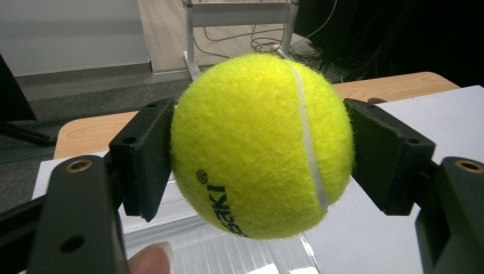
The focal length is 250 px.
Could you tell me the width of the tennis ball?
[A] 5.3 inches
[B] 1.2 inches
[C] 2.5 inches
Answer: [C] 2.5 inches
